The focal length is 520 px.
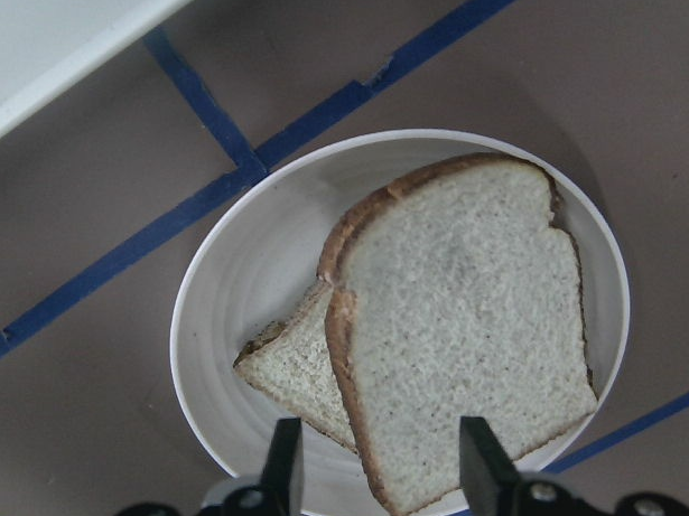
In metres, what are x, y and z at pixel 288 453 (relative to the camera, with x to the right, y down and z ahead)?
(-0.014, 0.050, 0.133)

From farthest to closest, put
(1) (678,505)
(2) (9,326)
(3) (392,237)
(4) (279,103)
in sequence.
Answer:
(2) (9,326), (4) (279,103), (3) (392,237), (1) (678,505)

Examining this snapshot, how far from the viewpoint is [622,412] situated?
0.28 m

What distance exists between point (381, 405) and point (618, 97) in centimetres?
15.7

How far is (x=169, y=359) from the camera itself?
0.25m

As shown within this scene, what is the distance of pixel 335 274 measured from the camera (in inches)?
7.12

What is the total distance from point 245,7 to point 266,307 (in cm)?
12.2

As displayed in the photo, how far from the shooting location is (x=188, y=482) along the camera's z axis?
0.913 feet

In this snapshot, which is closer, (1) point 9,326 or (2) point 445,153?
(2) point 445,153

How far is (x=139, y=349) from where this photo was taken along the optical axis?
24.3 centimetres

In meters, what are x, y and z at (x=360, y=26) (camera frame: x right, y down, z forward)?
(0.006, -0.086, 0.194)

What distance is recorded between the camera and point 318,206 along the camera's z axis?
21.7 centimetres

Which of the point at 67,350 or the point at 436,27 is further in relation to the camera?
the point at 67,350

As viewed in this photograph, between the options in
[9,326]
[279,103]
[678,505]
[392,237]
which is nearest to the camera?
[678,505]

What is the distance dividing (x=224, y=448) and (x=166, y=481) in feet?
0.21

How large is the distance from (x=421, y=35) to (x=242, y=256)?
4.38 inches

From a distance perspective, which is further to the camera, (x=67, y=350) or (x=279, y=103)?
(x=67, y=350)

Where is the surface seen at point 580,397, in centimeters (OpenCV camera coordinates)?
(9.8, 5.8, 21.7)

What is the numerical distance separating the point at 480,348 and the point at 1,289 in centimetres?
20.4

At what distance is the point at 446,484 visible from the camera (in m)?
0.21

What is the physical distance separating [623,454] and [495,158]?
212 millimetres

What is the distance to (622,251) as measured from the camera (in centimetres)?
24.2

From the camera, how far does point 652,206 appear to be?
23.3cm
